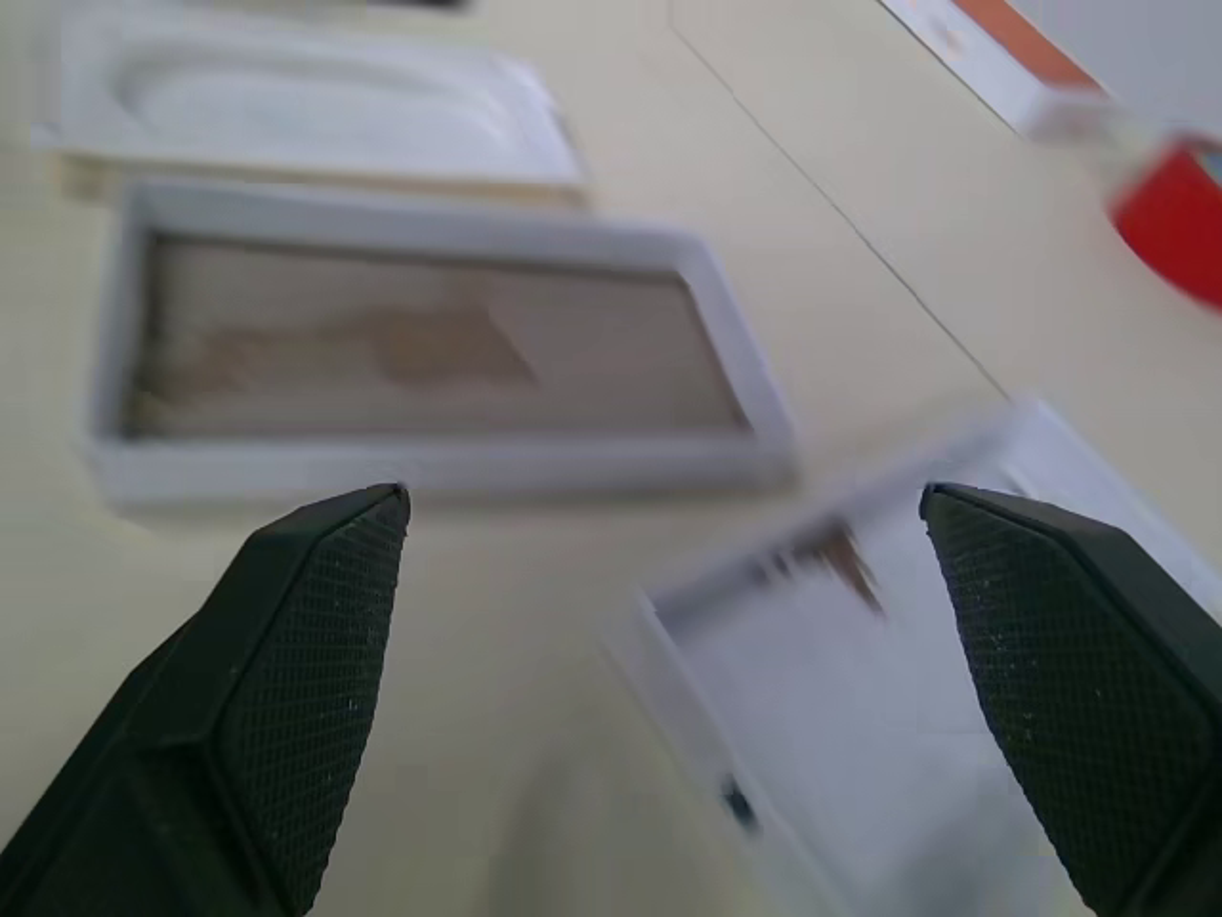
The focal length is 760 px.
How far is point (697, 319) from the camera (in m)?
0.277
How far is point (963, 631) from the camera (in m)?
0.093
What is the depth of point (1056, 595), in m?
0.073
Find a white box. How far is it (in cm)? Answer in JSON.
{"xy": [316, 228], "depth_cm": 24.3}
